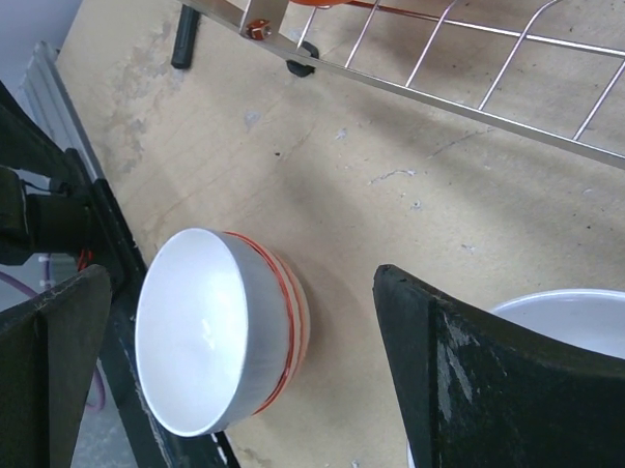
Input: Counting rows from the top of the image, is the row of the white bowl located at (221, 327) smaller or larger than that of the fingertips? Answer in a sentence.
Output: The row number is larger for the white bowl located at (221, 327).
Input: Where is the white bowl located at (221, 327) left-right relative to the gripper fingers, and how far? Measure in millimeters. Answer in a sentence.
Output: The lateral move that lines the hand up with the white bowl located at (221, 327) is 17 mm left.
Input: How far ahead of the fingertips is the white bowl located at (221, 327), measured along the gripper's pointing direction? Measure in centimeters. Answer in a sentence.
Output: The remaining forward travel before the fingers are even with the white bowl located at (221, 327) is 6.2 cm.
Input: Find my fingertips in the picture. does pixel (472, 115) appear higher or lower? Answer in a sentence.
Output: Pixel (472, 115) is higher in the picture.
